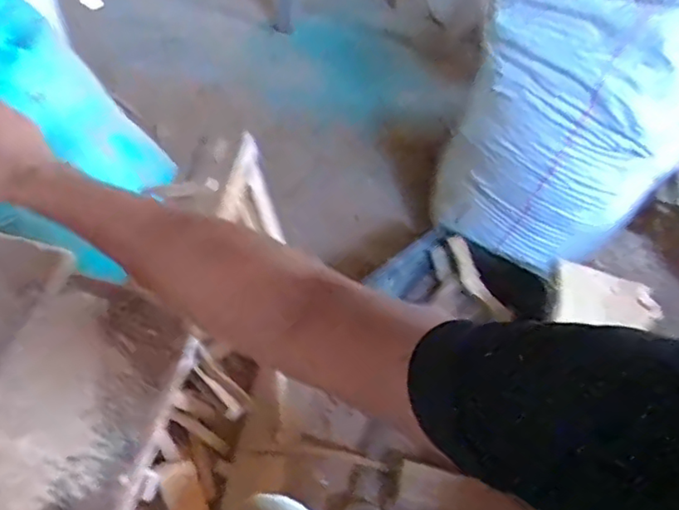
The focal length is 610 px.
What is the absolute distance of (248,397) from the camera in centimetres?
122.8

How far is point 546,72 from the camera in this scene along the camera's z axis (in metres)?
1.21

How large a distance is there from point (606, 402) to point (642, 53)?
100.6 cm

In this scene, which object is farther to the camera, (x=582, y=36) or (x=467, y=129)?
(x=467, y=129)

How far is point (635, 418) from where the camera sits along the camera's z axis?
0.31m

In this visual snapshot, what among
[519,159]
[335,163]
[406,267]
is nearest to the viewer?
[519,159]

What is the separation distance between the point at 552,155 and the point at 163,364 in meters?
1.02

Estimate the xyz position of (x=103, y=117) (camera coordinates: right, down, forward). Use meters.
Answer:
(-0.493, -0.285, 1.268)

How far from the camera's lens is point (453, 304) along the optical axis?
1.47 m

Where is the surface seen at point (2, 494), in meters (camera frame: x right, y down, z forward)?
(-0.240, 0.171, 0.409)

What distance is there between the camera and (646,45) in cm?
113.8

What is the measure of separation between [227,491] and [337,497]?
0.23 metres

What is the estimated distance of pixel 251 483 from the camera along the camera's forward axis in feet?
4.06

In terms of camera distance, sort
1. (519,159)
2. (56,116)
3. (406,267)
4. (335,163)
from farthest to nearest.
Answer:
(335,163) → (406,267) → (519,159) → (56,116)

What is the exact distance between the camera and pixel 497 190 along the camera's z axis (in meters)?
1.41

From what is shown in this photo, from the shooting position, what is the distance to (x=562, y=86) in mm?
1211

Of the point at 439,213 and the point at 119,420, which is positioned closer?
the point at 119,420

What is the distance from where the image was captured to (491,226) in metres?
1.48

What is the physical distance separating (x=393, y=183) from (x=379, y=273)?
0.912ft

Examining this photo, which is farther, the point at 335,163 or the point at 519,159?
the point at 335,163

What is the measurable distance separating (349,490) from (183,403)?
15.07 inches

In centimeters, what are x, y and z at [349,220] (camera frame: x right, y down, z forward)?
(2.4, -9.7, 180.0)

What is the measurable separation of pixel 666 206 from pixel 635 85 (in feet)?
1.90
